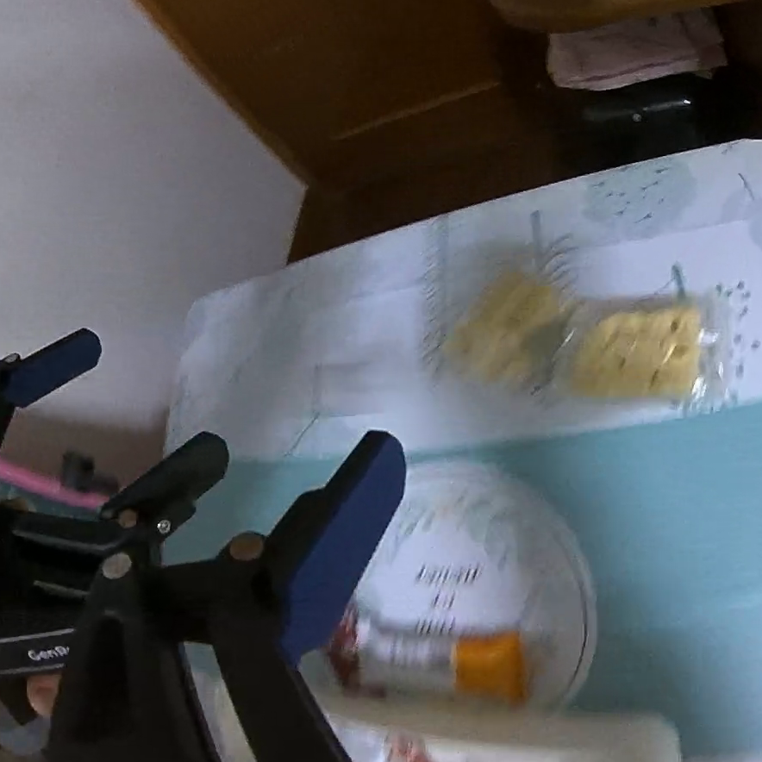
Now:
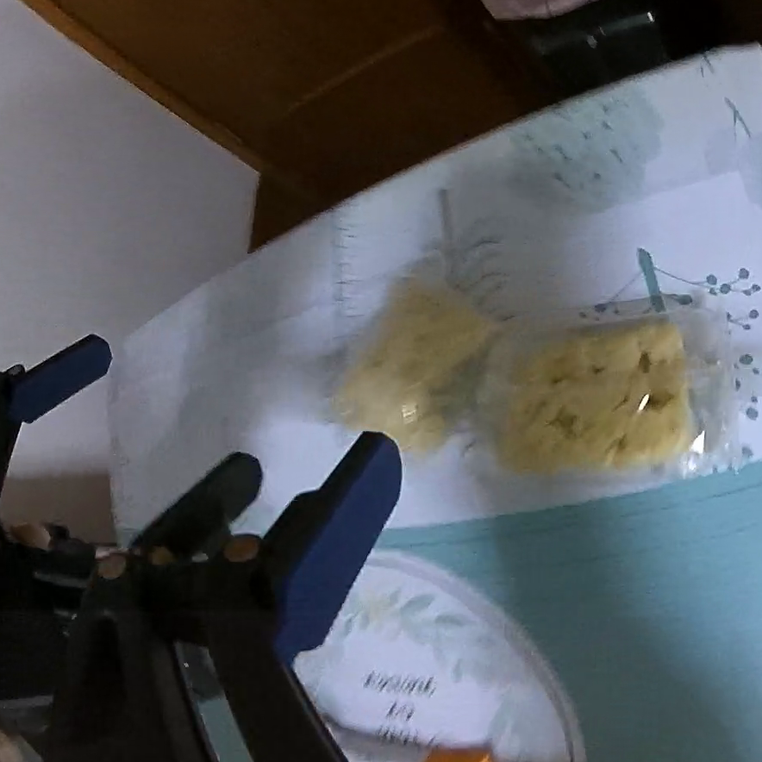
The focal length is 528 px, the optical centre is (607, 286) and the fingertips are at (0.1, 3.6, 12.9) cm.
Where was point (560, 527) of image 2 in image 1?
[602, 436]
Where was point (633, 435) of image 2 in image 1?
[662, 372]
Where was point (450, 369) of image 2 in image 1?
[541, 324]
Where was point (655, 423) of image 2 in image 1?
[677, 365]
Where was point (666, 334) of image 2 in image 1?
[689, 311]
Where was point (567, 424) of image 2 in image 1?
[619, 362]
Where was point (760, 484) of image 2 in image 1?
[742, 419]
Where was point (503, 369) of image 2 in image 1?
[581, 324]
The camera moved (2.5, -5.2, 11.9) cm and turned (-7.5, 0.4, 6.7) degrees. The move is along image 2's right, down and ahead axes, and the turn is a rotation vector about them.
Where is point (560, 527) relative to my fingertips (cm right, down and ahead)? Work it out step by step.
Same point in image 1: (602, 436)
Lens distortion: too large to triangulate
Depth by eye ≈ 21.8 cm
Right of the camera ≈ -2.1 cm
Down from the camera ≈ 10.8 cm
Offset = (right, down, depth) − fingertips = (-2.1, 10.8, 21.8) − (0.1, 3.6, 12.9) = (-2.2, 7.2, 8.9) cm
Between the fingers? no
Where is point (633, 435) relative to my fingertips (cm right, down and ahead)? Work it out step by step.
Same point in image 1: (662, 372)
Lens distortion: small
Corrected for the turn = (662, 372) rotated by (7.5, -0.4, -6.7) degrees = (663, 296)
Parallax in y = 296 − 435 = -139 px
Pixels from centre = 296 − 286 = 10 px
Depth = (focal length × move down − pixels from centre × move ahead) / parallax = (528 × (-5.2) − 10 × 11.9) / (-139) = (-2745.6 − 119) / (-139) = -2864.6 / (-139) = 20.6 cm
Right of the camera ≈ 1.0 cm
Down from the camera ≈ 6.0 cm
Offset = (right, down, depth) − fingertips = (1.0, 6.0, 20.6) − (0.1, 3.6, 12.9) = (0.9, 2.4, 7.7) cm
Between the fingers? no
